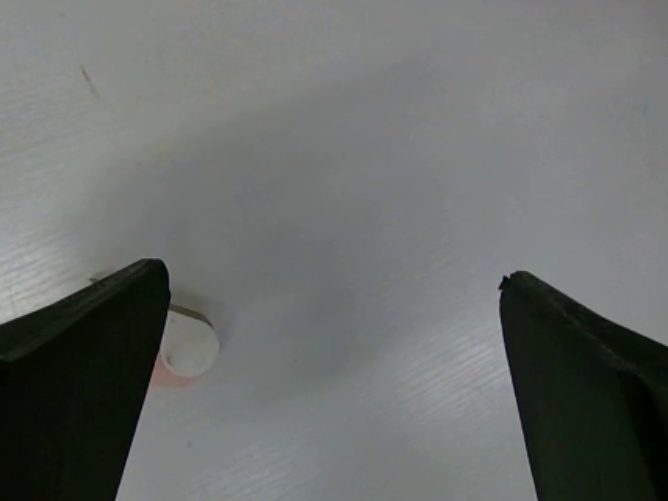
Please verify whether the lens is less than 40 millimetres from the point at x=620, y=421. no
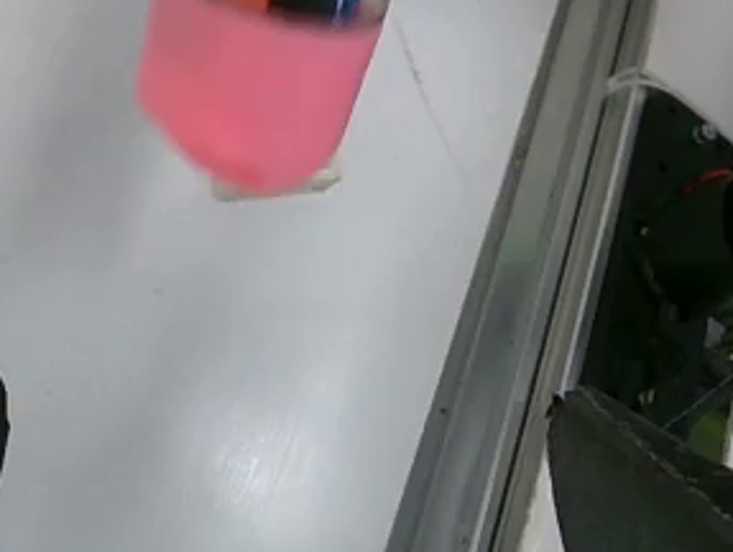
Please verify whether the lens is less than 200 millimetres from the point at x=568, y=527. yes
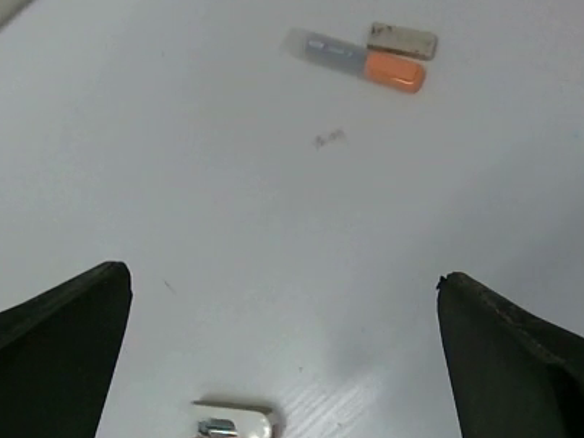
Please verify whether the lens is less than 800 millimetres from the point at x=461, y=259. yes
